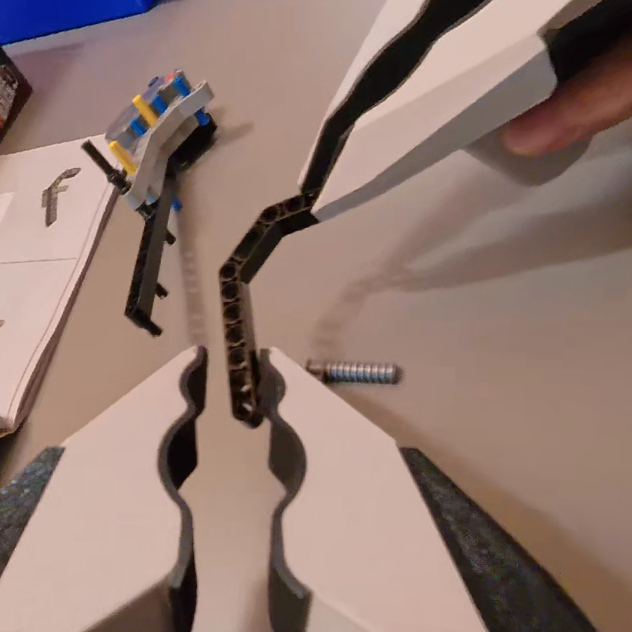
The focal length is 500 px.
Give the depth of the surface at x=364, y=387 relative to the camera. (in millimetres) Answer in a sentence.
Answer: Measured from the camera, the surface at x=364, y=387 is 187 millimetres away.
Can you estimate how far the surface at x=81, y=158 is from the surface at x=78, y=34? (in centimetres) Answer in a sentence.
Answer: Going straight from the surface at x=78, y=34 to the surface at x=81, y=158 covers 16.1 centimetres.
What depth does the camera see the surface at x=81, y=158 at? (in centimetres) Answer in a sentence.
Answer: The camera is separated from the surface at x=81, y=158 by 31.5 centimetres.
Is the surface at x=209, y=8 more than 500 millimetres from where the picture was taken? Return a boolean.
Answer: False
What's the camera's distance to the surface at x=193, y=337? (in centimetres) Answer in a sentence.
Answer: The surface at x=193, y=337 lies at roughly 21.8 centimetres from the camera.
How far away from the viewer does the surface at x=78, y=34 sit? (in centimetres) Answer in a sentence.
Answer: Along the camera's viewing axis, the surface at x=78, y=34 is 41.3 centimetres out.
